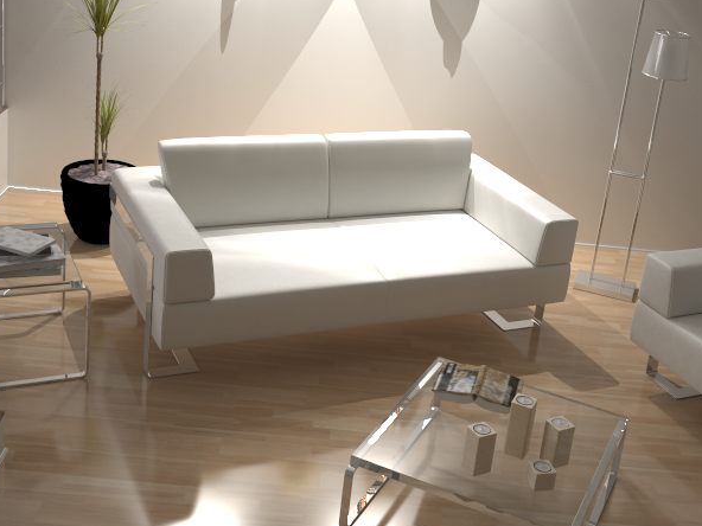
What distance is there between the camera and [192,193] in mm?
4258

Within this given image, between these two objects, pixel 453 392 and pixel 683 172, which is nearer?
pixel 453 392

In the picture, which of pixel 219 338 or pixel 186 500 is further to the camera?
pixel 219 338

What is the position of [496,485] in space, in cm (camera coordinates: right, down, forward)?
(43, 65, 316)

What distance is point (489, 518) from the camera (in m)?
3.42

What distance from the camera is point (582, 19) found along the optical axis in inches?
202

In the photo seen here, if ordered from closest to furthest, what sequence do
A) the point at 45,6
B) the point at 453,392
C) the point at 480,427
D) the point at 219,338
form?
the point at 480,427 < the point at 453,392 < the point at 219,338 < the point at 45,6

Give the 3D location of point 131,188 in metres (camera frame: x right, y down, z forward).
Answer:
(-0.87, -0.30, 4.14)

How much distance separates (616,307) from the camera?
16.3 feet

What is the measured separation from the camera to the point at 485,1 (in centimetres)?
512

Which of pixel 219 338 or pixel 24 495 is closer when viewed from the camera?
pixel 24 495

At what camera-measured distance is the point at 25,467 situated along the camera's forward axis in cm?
343

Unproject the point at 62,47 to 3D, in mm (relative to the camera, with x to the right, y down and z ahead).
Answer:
(-1472, -1098, 5258)

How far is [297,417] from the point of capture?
3841 mm

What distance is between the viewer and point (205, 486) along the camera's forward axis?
3431 millimetres

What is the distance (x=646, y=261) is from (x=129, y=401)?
2038 mm

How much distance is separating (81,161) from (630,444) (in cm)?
286

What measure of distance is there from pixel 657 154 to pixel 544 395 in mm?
2257

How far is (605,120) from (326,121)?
1461mm

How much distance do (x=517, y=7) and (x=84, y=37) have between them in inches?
86.8

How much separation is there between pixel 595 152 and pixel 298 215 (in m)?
1.83

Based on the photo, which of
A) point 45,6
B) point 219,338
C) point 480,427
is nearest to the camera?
point 480,427

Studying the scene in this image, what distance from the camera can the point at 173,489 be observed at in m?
3.40
